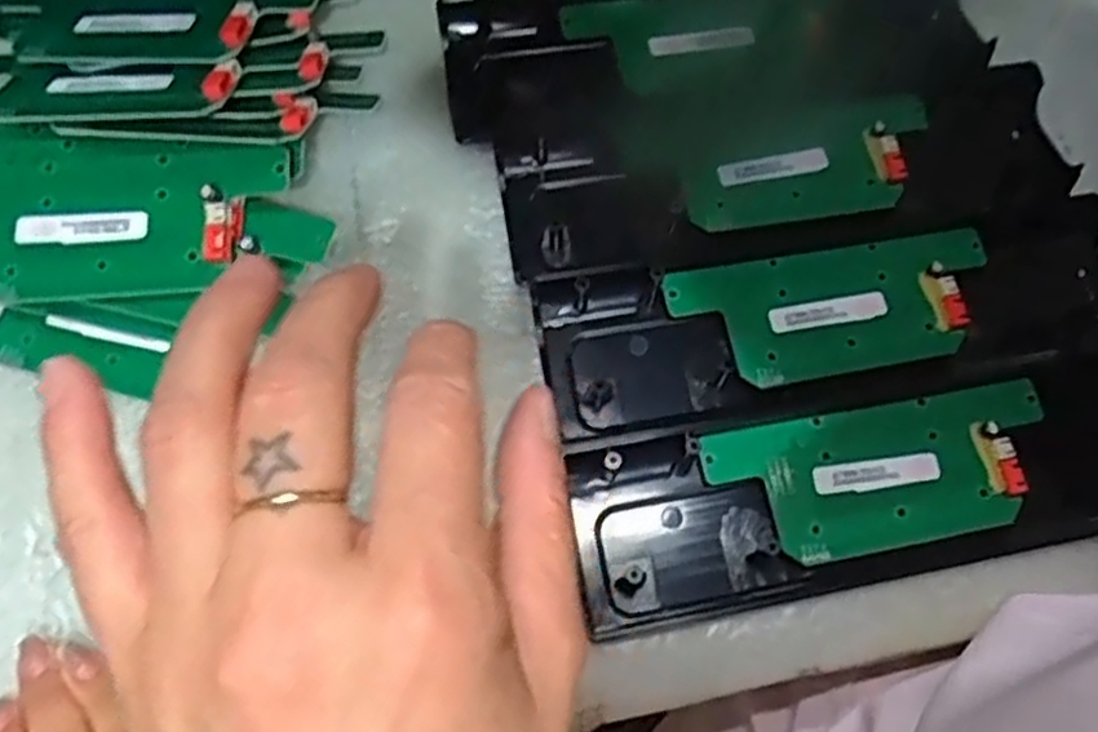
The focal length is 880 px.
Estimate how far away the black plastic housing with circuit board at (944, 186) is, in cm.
38.3
